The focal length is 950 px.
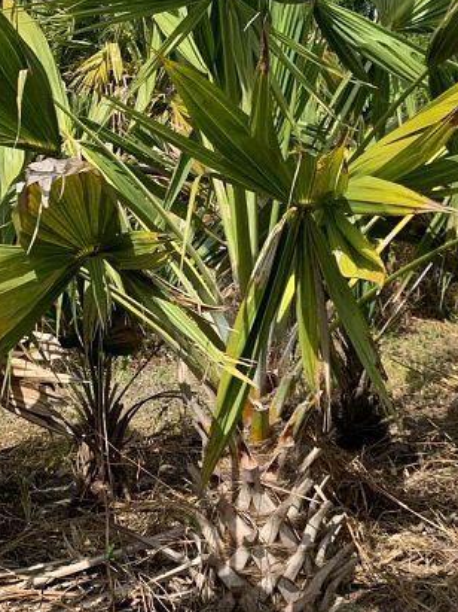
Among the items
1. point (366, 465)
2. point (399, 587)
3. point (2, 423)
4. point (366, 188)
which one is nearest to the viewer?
point (366, 188)

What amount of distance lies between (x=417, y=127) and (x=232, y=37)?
67 centimetres

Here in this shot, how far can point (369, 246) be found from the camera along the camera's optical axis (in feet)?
6.59

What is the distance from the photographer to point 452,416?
16.0 ft

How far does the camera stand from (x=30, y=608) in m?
3.31

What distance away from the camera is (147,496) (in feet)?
13.3

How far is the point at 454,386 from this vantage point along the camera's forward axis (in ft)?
17.9

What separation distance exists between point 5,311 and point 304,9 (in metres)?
1.47

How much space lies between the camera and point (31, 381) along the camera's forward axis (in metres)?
3.69

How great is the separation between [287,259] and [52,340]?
199cm

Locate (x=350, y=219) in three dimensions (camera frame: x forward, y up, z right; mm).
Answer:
(2212, 202, 284)

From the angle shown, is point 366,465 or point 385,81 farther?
point 366,465

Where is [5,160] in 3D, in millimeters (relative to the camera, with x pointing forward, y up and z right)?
(2959, 452, -686)

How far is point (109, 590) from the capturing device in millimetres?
3371

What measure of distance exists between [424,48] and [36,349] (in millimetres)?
1974

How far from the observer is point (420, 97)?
10.5 ft

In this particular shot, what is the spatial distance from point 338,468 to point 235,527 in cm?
93

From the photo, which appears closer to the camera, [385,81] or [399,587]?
[385,81]

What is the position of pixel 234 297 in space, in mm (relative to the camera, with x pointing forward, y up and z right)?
(2886, 32, 18)

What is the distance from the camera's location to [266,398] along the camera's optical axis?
2.89 meters

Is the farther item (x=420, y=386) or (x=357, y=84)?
(x=420, y=386)

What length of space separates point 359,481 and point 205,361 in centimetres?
139

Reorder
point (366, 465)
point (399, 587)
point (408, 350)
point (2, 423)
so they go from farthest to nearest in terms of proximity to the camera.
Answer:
point (408, 350), point (2, 423), point (366, 465), point (399, 587)
